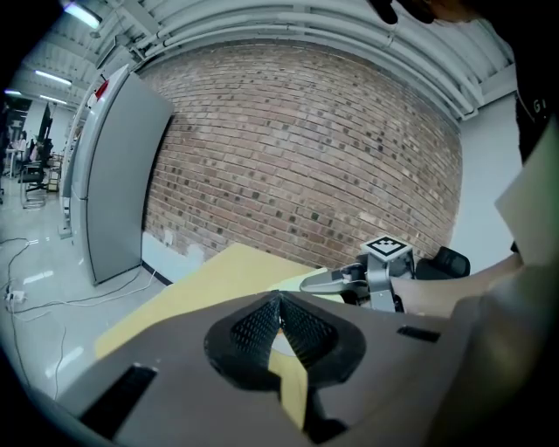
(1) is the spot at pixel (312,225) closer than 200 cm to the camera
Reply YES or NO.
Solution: YES
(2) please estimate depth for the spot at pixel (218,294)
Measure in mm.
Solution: 284 mm
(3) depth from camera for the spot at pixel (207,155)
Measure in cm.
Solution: 81.9 cm
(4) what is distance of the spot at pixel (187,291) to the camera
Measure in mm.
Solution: 250 mm
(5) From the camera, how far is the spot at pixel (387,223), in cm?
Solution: 75.0 cm
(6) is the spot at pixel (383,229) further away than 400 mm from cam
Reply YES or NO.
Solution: YES
